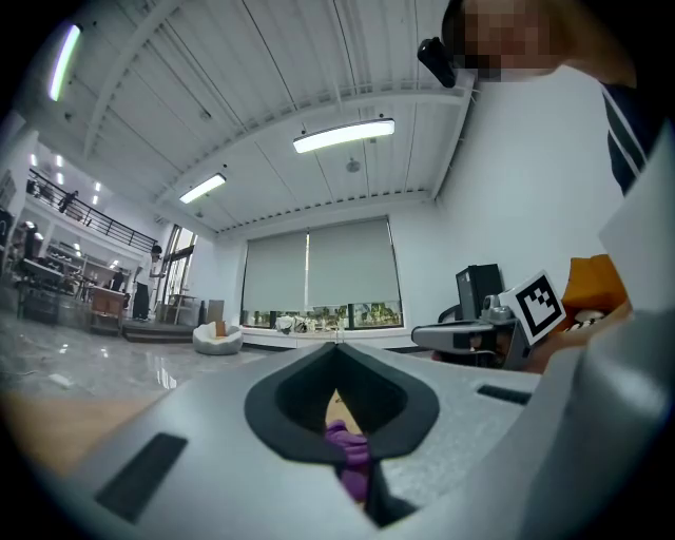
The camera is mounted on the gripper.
- How far is the spot at 350,131 from me, looking through this camera?
A) 4.7 ft
B) 11.9 ft
C) 18.8 ft
D) 7.5 ft
- A) 4.7 ft
- The spot at 215,169 vs the spot at 239,271, which is nearer the lens?
A) the spot at 215,169
B) the spot at 239,271
- A) the spot at 215,169
- What is the distance between the camera and the spot at 404,302?
A) 14.9 ft
B) 8.3 ft
C) 4.6 ft
- B) 8.3 ft
